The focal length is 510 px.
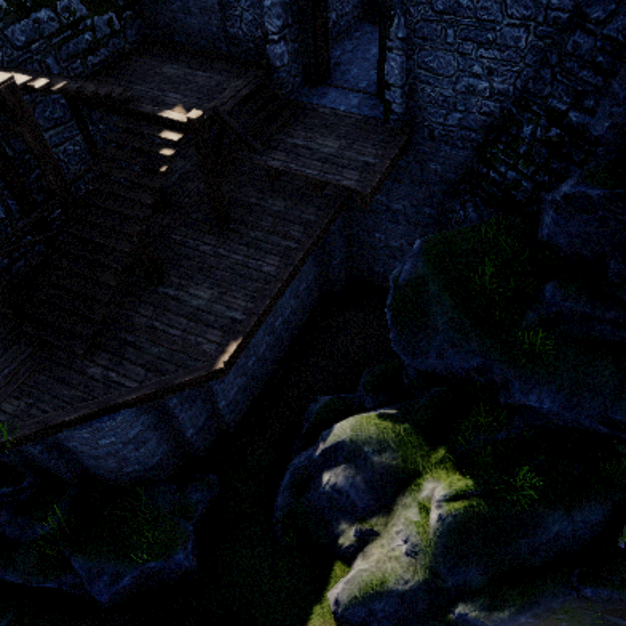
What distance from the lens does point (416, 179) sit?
13.8 metres

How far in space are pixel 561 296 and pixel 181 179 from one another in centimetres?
1132

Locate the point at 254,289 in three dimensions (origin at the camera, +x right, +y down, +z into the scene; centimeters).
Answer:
(-136, -58, 1264)

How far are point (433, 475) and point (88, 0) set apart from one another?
1350 cm

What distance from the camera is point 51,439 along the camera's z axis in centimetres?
1177

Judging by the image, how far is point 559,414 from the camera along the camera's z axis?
946 centimetres

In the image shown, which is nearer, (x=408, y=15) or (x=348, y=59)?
(x=408, y=15)

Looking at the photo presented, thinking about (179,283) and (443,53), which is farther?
(179,283)

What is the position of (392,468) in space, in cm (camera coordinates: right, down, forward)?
(171, 327, 1074)

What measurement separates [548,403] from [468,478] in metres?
2.14

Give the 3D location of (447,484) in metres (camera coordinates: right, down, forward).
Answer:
(2.68, 3.36, 9.90)

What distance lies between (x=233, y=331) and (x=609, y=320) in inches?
309

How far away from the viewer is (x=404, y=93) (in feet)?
39.9

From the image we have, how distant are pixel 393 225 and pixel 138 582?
11186mm

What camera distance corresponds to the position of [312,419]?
13516 millimetres

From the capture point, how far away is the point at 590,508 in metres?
9.31

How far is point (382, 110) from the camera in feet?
43.4

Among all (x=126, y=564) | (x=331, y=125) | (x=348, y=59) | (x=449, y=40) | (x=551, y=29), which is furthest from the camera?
(x=348, y=59)

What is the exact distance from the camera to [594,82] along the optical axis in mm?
9321

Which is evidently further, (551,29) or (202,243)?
(202,243)

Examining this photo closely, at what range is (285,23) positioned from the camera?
1259 centimetres

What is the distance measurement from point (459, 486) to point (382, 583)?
254cm

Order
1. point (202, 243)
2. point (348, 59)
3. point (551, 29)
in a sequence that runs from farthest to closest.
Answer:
1. point (348, 59)
2. point (202, 243)
3. point (551, 29)
